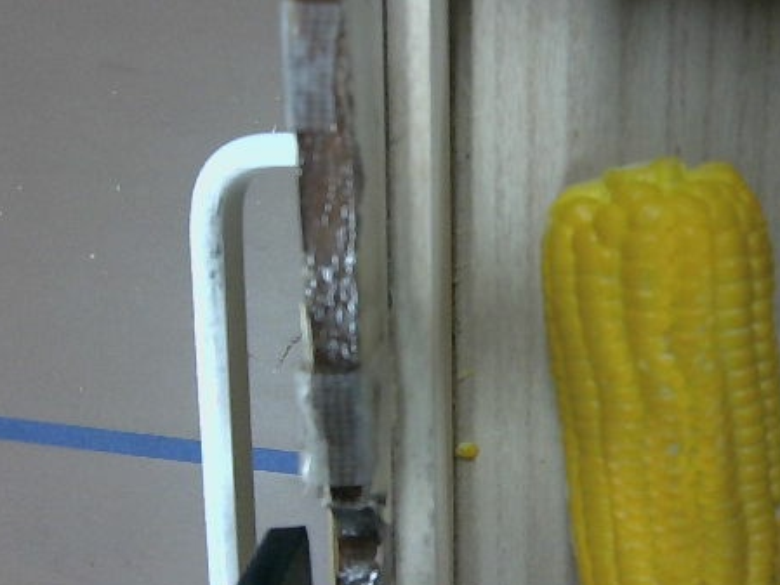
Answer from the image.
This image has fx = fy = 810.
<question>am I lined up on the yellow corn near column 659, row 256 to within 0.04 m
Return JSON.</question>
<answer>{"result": false}</answer>
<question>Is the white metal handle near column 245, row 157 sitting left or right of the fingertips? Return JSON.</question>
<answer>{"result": "left"}</answer>
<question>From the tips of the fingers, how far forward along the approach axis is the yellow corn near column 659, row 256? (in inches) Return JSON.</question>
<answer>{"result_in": 0.6}</answer>
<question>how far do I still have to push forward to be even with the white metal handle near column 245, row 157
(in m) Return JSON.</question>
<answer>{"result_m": 0.018}</answer>
